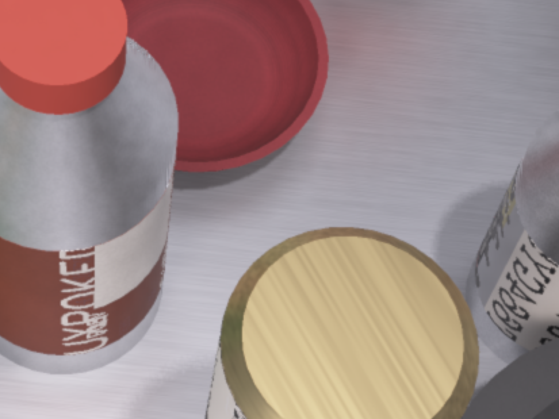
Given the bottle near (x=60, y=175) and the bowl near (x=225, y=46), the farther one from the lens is the bowl.
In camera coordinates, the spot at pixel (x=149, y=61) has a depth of 41.8 centimetres.
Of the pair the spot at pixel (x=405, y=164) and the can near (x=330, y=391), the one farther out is the spot at pixel (x=405, y=164).
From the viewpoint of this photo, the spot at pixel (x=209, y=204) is 51.8 centimetres away.
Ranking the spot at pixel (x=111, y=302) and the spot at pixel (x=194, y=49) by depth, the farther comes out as the spot at pixel (x=194, y=49).
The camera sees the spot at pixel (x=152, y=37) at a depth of 53.6 centimetres.
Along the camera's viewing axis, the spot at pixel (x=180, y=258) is 51.0 centimetres out.
